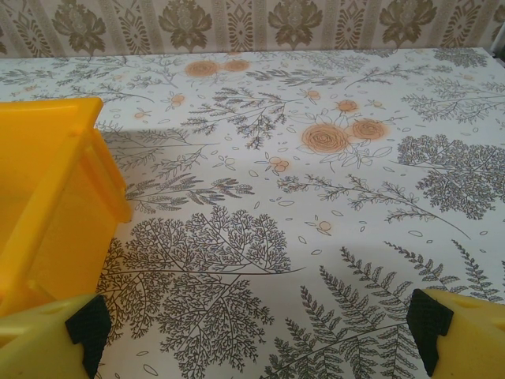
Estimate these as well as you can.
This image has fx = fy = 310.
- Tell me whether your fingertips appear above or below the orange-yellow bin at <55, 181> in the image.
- In the image, the fingertips are below the orange-yellow bin at <55, 181>.
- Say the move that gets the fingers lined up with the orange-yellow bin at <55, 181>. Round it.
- The offset is 4 inches to the left and 1 inch up.
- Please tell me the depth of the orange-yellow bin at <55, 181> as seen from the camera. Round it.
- 6 inches, roughly.
